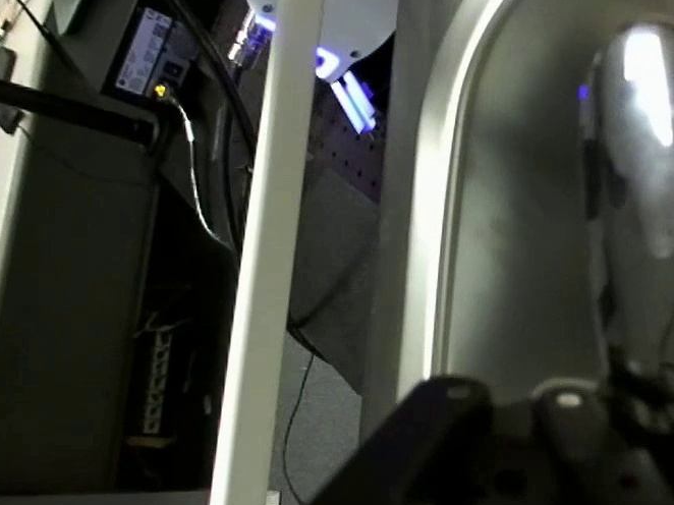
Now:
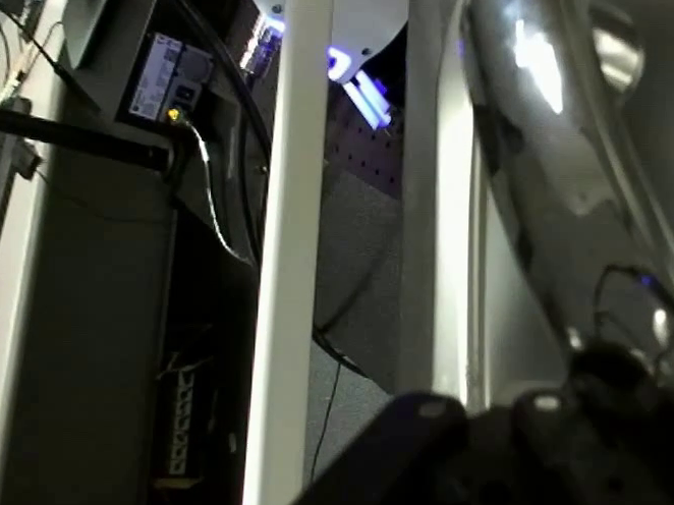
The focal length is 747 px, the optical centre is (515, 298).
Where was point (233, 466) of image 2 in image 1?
[207, 429]
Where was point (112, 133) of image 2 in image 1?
[97, 105]
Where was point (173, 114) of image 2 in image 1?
[160, 90]
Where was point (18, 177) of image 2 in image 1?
[0, 131]
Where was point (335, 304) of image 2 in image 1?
[312, 300]
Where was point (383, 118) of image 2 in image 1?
[368, 122]
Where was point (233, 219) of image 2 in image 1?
[215, 203]
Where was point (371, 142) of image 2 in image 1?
[355, 142]
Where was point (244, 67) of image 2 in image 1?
[232, 59]
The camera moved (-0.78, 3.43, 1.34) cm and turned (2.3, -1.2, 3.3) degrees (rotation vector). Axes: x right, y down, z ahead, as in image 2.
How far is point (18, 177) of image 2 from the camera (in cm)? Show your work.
Same point in image 1: (0, 131)
Lens distortion: small
With the camera's turn undone = (0, 131) rotated by (-2.3, 1.2, -3.3) degrees = (19, 193)
Disparity in y = 193 − 177 = 16 px
Pixels from centre = 193 − 298 = -105 px
Depth = (focal length × move down − pixels from centre × move ahead) ÷ disparity = (747 × 3.43 − (-105) × 1.34) ÷ 16 = (2562.21 − (-140.7)) ÷ 16 = 2702.91 ÷ 16 = 168.9 cm
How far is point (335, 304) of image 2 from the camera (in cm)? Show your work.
Same point in image 1: (312, 300)
Lens distortion: small
With the camera's turn undone = (312, 300) rotated by (-2.3, 1.2, -3.3) degrees = (330, 341)
Disparity in y = 341 − 304 = 37 px
Pixels from centre = 341 − 298 = 43 px
Depth = (focal length × move down − pixels from centre × move ahead) ÷ disparity = (747 × 3.43 − 43 × 1.34) ÷ 37 = (2562.21 − 57.62) ÷ 37 = 2504.59 ÷ 37 = 67.7 cm
